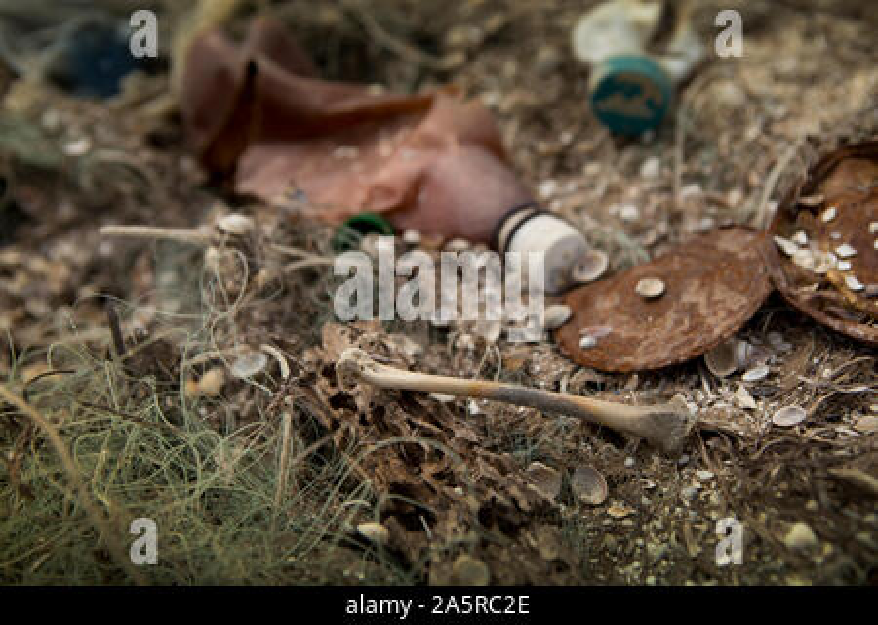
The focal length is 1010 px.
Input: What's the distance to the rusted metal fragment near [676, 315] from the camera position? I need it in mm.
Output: 324mm
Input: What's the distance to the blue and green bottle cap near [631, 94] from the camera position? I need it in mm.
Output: 379mm
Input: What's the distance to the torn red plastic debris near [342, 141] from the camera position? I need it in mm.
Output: 413mm
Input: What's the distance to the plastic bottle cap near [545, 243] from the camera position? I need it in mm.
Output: 346mm
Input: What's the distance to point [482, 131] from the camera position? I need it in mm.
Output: 390mm
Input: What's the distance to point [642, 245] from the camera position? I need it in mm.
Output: 366mm
